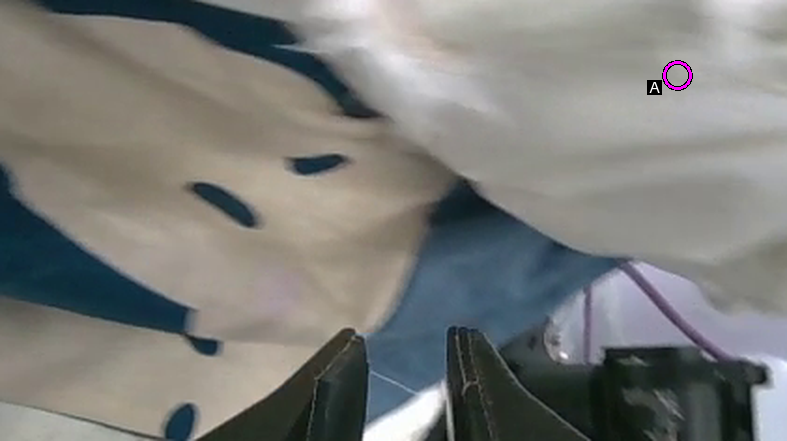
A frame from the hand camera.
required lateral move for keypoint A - right
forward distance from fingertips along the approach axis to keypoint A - 0.017 m
